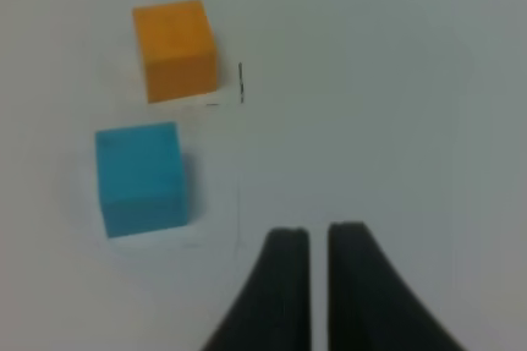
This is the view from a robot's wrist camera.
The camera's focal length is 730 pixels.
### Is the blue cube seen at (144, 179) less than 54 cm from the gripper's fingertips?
Yes.

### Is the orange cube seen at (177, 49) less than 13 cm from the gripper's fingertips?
No.

